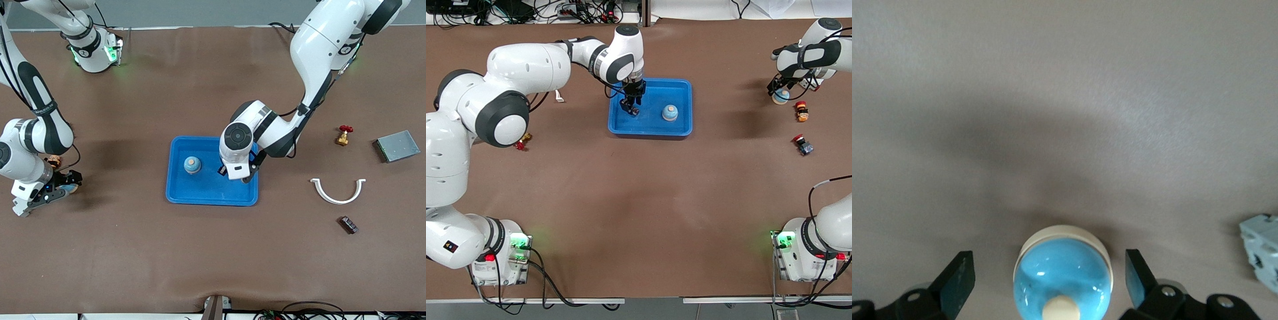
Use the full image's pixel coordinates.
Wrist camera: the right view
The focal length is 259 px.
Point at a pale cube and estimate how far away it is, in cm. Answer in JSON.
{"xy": [1261, 250], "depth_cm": 14.9}
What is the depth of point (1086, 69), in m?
0.15
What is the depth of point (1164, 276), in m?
0.17
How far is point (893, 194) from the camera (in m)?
0.17
